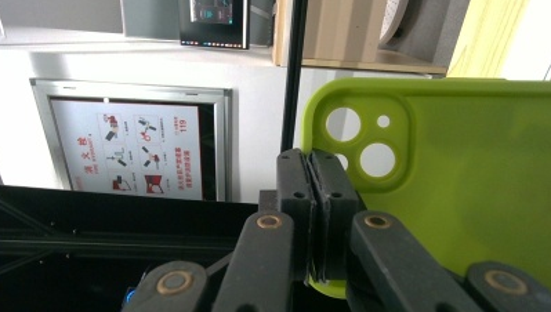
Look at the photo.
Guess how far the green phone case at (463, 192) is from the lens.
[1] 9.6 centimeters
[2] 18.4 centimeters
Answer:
1
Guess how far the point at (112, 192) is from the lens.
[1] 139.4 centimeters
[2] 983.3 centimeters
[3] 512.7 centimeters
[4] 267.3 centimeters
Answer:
1
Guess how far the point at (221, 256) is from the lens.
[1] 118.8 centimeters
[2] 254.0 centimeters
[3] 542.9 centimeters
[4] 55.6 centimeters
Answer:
1
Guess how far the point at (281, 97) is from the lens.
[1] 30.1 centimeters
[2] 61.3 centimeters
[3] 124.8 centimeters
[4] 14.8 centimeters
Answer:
3
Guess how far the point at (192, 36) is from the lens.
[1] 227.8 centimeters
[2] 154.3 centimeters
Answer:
2
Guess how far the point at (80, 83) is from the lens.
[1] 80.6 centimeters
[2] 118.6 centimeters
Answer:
2
